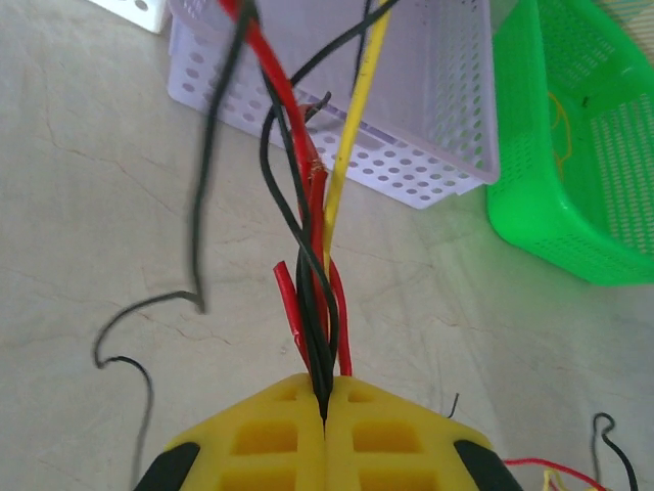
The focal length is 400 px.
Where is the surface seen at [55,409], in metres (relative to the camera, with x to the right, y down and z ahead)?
(-0.135, 0.083, 0.202)

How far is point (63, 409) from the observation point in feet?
0.668

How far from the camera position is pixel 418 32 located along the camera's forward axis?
472mm

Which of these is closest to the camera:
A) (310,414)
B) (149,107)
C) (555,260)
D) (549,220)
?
(310,414)

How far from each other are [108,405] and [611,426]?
0.459 m

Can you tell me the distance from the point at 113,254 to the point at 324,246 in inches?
7.74

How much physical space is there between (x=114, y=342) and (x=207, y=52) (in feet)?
0.584

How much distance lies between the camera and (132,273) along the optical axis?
24.1cm

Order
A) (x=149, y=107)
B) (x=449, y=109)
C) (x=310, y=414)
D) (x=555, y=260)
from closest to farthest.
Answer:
1. (x=310, y=414)
2. (x=149, y=107)
3. (x=449, y=109)
4. (x=555, y=260)

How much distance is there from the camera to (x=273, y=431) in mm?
72

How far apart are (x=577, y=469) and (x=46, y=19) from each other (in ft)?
1.820

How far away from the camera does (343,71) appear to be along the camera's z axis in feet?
1.268

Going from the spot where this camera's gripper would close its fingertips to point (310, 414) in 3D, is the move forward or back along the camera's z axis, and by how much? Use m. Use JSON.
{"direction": "back", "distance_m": 0.021}

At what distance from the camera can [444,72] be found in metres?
0.423

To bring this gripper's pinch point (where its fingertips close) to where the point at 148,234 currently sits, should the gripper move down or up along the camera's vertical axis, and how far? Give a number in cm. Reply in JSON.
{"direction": "up", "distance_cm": 4.3}

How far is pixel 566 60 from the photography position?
557 millimetres

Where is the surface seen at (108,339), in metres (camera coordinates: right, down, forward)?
(-0.119, 0.052, 0.223)

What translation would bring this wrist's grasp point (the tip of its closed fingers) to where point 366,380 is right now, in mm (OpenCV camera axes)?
(32, 61, 197)

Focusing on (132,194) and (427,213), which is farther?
(427,213)

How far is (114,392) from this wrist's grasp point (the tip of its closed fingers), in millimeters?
173

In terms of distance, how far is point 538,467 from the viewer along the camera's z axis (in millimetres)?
337

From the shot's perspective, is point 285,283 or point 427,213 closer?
point 285,283

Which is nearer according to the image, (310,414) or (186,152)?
(310,414)

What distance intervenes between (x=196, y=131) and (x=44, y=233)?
0.400ft

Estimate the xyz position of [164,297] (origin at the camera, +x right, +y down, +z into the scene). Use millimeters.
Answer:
(-96, 31, 245)

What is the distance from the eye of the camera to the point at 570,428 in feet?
1.223

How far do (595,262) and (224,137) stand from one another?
14.47 inches
